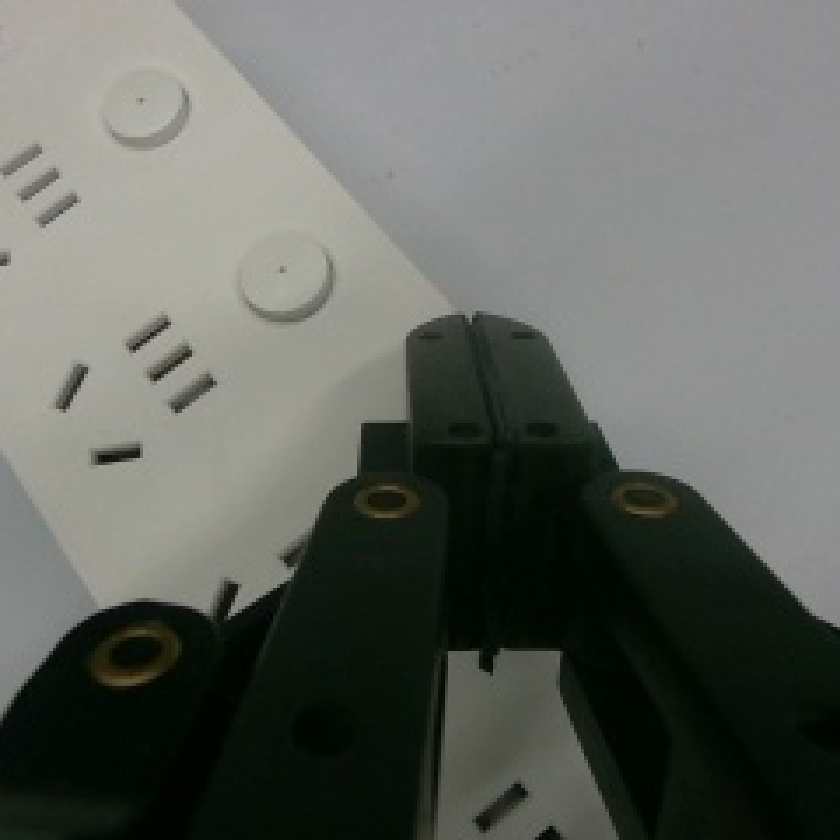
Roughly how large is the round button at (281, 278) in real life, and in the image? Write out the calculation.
True size: about 1.4 cm
Opposite edges: (239, 278), (330, 278)
Size in the image = 330 - 239 = 91 px
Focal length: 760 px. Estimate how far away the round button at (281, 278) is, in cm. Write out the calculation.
Distance from the camera = focal length * true size / size in the image = 760 * 1.4 / 91 = 11.7 cm
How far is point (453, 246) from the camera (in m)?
0.154
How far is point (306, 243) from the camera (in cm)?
12.0
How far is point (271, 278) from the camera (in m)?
0.119
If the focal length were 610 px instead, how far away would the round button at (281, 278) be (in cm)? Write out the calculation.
Distance from the camera = focal length * true size / size in the image = 610 * 1.4 / 91 = 9.4 cm
